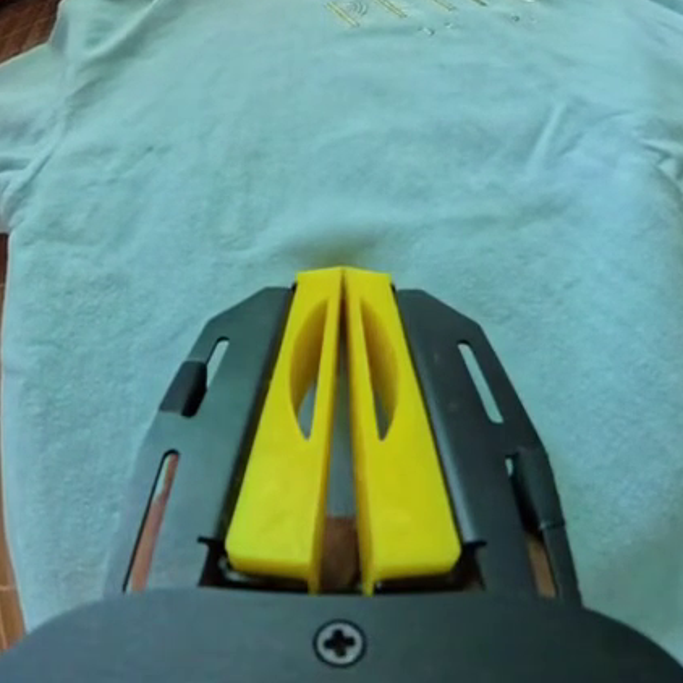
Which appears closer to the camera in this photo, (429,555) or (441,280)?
(429,555)

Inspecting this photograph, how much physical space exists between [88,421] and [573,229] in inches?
9.61

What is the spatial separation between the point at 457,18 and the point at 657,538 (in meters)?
0.392

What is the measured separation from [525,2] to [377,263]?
13.58 inches

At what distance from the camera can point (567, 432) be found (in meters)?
0.167

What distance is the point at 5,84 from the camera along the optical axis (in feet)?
1.043

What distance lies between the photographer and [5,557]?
0.157 m

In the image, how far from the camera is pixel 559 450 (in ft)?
0.541

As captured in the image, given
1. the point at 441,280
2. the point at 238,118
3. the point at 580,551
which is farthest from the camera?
the point at 238,118

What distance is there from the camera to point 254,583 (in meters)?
0.066

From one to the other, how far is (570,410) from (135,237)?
0.730 feet

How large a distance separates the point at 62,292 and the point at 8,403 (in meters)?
0.060

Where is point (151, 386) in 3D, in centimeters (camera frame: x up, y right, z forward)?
(-2.0, -8.1, 18.5)

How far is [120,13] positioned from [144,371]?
0.383 m

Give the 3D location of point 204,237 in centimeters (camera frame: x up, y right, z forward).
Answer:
(5.2, -6.9, 21.9)

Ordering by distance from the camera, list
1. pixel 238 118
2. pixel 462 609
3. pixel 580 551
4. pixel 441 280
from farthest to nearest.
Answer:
pixel 238 118
pixel 441 280
pixel 580 551
pixel 462 609

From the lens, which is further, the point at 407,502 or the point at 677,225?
the point at 677,225

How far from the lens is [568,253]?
202 millimetres

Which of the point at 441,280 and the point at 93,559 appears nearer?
the point at 93,559

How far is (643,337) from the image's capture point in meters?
0.179

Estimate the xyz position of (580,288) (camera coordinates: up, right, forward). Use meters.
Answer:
(0.022, 0.110, 0.193)

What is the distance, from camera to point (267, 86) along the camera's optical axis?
0.277 metres

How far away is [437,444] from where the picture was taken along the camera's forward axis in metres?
0.081
